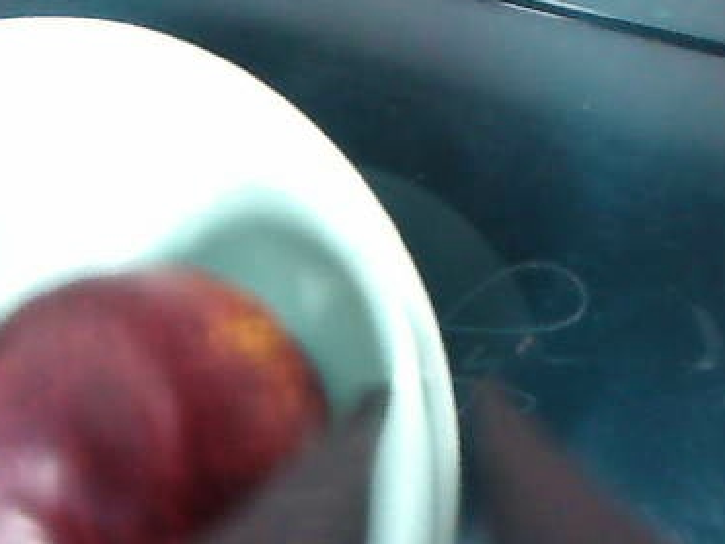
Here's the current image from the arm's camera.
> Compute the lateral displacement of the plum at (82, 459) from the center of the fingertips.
Left 4.2 cm
